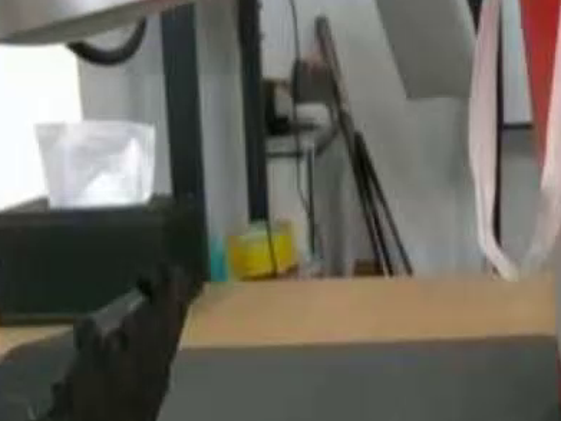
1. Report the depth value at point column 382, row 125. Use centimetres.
Roughly 315.1 cm.
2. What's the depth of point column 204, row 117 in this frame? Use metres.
I'd say 1.234 m.
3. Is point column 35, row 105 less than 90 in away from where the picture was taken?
yes
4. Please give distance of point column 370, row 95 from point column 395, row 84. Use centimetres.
roughly 11.5 cm
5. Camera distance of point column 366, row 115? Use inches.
The camera is 124.2 in from point column 366, row 115.
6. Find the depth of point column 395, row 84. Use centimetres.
Around 311.2 cm.
